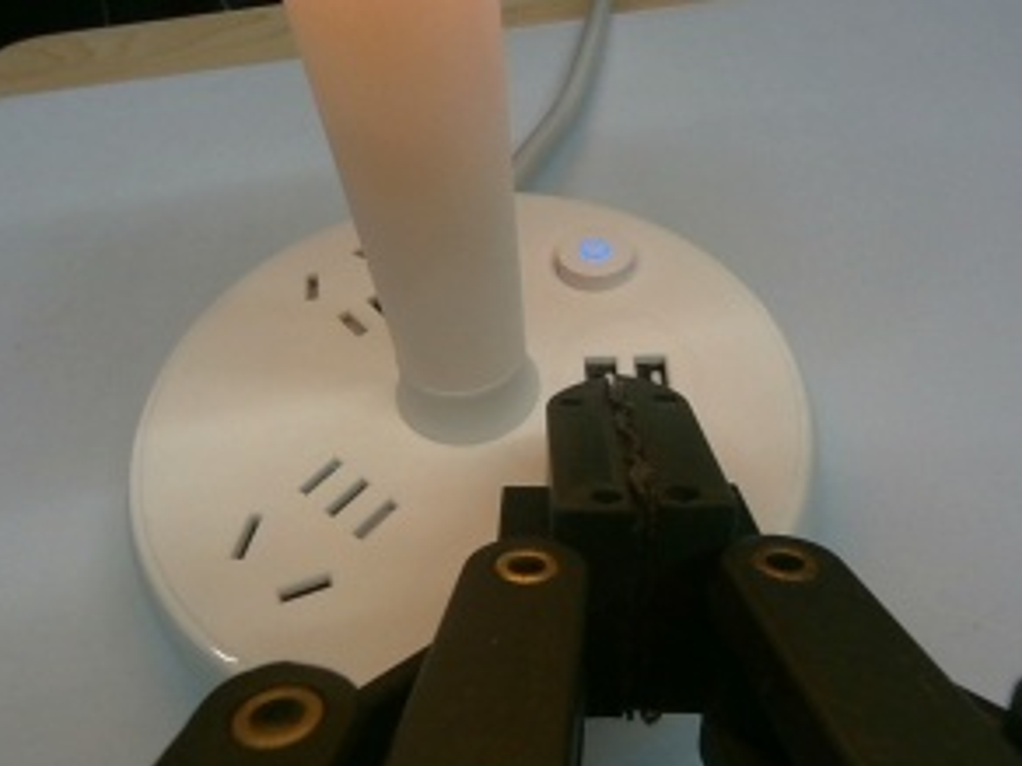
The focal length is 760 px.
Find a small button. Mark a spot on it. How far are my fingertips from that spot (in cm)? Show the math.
Where the fingertips would meet: pixel (604, 470), depth ~ 11.4 cm
Small button: pixel (593, 253), depth ~ 14.8 cm
Forward = object depth - fingertip depth = 14.8 - 11.4 = 3.4 cm
Right of the fingertips ~ 0.1 cm
Down from the fingertips ~ -4.0 cm
Total distance = sqrt(forward**2 + right**2 + down**2) = sqrt(3.4**2 + 0.1**2 + (-4.0)**2) = 5.3 cm
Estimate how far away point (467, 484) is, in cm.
11.9
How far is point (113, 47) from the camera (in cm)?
31.8
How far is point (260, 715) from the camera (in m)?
0.058
